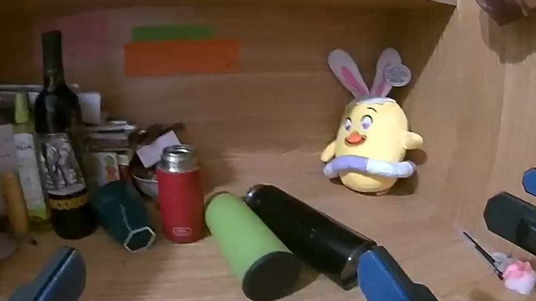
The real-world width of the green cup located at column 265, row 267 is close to 6.1cm.
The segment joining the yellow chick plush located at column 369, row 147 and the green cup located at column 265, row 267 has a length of 32.9cm.
